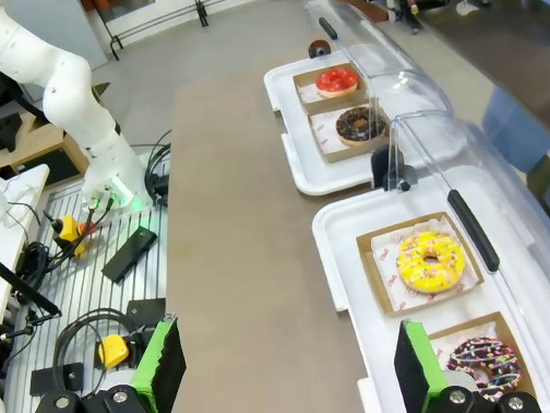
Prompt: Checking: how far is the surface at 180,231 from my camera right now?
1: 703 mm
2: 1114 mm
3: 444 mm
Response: 1

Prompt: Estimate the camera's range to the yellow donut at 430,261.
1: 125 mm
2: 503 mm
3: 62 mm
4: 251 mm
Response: 2

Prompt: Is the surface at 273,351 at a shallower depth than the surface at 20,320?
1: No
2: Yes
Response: 2

